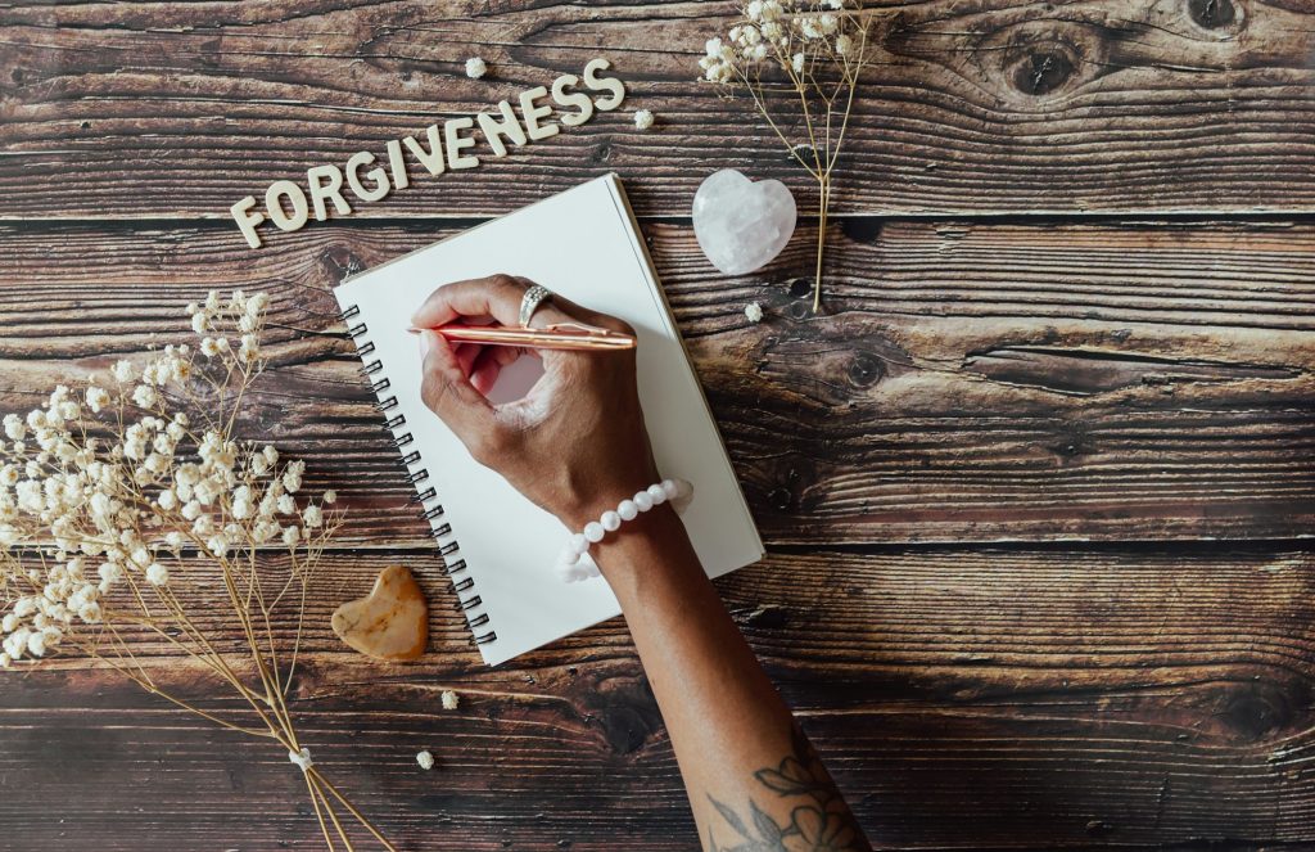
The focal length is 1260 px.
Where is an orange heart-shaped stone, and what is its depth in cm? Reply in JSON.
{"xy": [387, 618], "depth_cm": 64.1}
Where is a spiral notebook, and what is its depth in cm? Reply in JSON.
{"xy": [473, 491], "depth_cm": 63.9}
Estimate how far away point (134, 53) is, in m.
0.651
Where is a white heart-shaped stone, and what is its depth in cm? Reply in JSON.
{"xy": [742, 220], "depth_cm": 62.0}
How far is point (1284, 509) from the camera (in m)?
0.639
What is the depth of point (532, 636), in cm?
64.1
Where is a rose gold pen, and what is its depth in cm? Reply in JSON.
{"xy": [536, 336], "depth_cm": 57.8}
